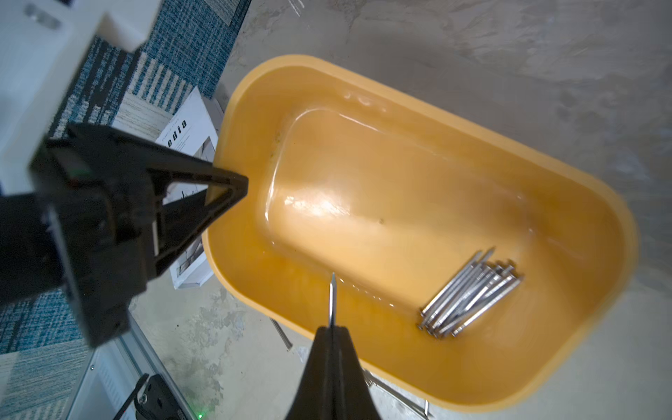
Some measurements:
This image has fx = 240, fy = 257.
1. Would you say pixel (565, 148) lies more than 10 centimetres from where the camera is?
Yes.
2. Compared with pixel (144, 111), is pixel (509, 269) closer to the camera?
Yes.
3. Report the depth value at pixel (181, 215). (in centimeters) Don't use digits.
Fourteen centimetres.
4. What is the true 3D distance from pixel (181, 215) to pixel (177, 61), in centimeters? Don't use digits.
Forty-one centimetres.
